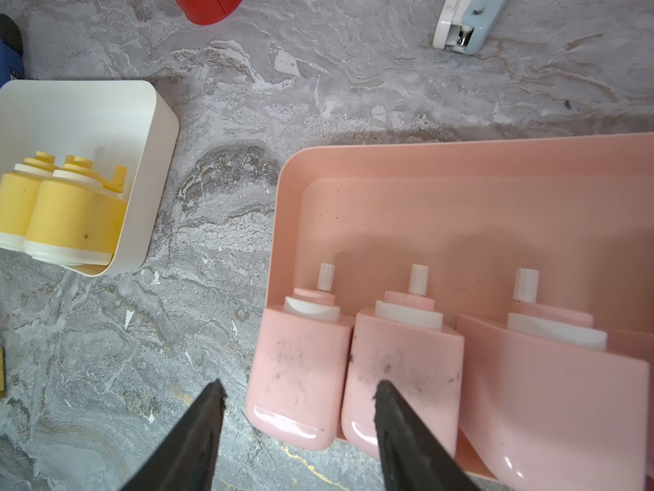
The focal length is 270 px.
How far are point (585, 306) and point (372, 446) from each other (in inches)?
6.52

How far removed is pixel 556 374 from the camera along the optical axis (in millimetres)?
127

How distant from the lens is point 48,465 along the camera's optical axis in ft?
0.860

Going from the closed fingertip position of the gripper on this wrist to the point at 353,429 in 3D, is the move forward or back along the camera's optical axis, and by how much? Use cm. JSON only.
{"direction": "forward", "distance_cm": 4.6}

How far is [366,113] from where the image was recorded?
248 mm

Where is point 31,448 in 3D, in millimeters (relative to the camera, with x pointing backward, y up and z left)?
(-270, -207, 323)

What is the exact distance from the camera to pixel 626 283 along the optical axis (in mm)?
195

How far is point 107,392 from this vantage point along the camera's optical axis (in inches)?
10.23

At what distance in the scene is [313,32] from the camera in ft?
0.885

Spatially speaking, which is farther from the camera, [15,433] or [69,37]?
[69,37]

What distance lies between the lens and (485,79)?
0.761 feet

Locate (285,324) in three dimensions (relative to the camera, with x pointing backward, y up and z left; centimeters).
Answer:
(-15.3, -4.1, 2.5)

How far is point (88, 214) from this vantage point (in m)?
0.215

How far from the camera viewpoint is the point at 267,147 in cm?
26.3

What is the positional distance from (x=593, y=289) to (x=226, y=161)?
0.304 meters

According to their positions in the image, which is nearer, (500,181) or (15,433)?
(500,181)

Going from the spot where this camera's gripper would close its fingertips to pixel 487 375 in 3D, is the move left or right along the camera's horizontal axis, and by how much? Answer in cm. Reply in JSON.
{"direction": "right", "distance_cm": 8.6}

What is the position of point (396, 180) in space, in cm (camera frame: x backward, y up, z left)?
(-23.1, 5.0, -5.5)

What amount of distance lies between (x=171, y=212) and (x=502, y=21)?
338 mm

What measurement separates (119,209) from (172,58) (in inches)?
7.31

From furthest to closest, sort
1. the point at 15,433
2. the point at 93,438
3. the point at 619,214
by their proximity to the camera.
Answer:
the point at 15,433 → the point at 93,438 → the point at 619,214

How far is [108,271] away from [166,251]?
5.2cm

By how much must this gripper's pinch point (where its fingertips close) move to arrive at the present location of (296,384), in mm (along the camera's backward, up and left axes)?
(-51, -19, 8)

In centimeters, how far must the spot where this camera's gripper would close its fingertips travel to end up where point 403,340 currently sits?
6.4

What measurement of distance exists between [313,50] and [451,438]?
0.302 metres

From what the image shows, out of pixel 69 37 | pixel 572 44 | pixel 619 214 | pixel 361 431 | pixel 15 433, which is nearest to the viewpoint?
pixel 361 431
